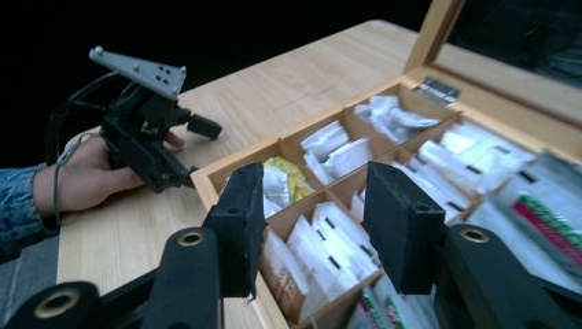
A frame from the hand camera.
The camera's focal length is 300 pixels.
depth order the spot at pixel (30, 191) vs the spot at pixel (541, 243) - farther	The spot at pixel (30, 191)
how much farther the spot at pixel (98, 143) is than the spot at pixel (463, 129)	2.3 in
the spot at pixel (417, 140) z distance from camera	9.3 in
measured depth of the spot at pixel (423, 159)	9.2 in
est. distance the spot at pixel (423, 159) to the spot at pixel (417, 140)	0.6 in
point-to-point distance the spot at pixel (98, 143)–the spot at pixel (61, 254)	4.6 in
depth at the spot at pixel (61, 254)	11.6 in
